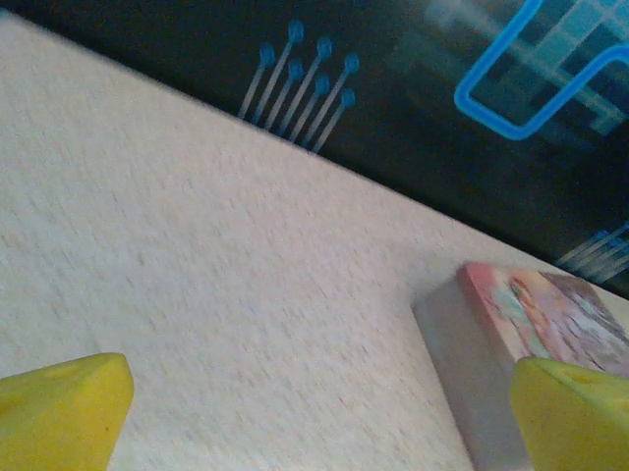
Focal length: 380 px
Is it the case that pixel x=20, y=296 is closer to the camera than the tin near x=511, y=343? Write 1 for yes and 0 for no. 1
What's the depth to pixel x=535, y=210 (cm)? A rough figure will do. 61 cm
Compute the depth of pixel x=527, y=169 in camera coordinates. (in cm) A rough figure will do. 56 cm
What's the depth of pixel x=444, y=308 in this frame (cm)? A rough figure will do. 38 cm
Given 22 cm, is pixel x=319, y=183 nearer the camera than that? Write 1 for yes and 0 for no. 0
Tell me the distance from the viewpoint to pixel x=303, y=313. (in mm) 350 mm
